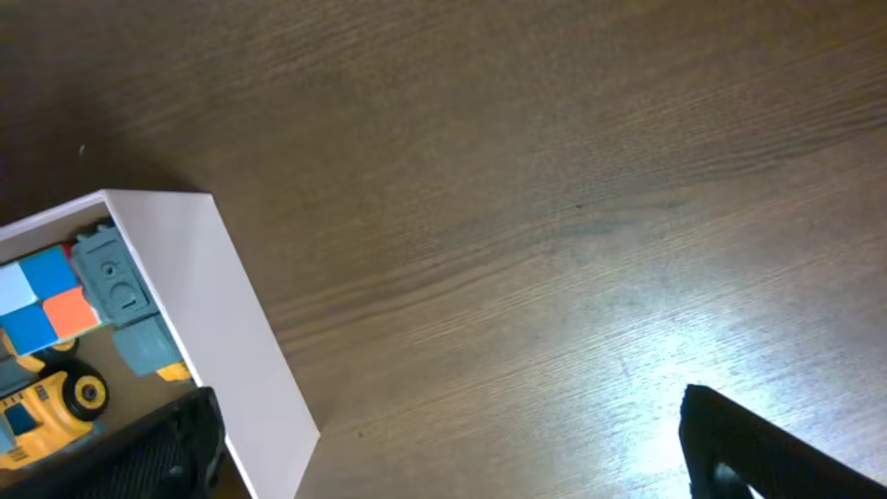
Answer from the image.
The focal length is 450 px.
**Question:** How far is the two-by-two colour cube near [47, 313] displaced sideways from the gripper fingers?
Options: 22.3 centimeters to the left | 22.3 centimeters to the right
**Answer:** 22.3 centimeters to the left

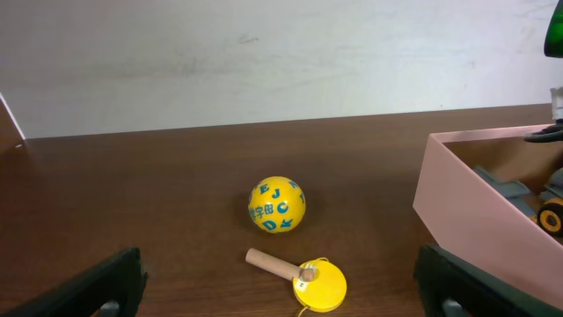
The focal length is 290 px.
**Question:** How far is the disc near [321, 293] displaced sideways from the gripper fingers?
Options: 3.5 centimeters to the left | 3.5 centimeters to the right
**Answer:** 3.5 centimeters to the right

